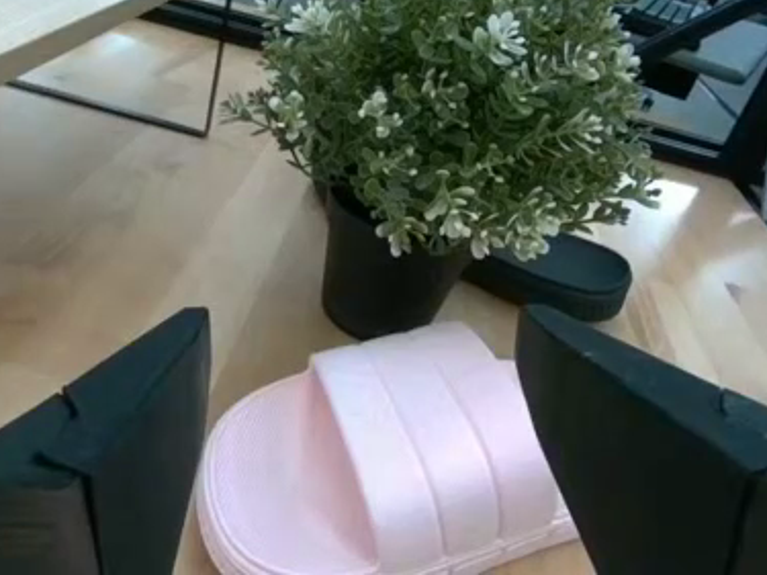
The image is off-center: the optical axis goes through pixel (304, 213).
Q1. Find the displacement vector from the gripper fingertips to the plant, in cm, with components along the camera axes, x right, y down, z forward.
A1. (5.4, -6.2, 15.5)

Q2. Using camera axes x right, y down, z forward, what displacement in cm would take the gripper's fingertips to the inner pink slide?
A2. (1.7, 7.0, 12.5)

